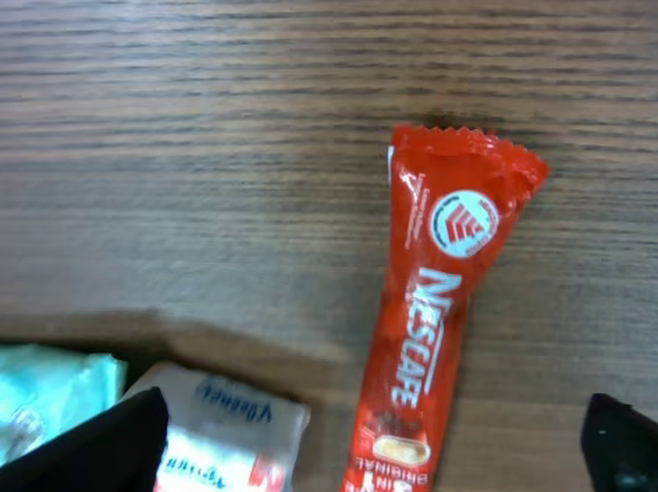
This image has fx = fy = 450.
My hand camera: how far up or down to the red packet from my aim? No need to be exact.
Jog 45mm up.
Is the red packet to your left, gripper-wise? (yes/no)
no
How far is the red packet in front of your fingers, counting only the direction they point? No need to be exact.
Something like 20mm.
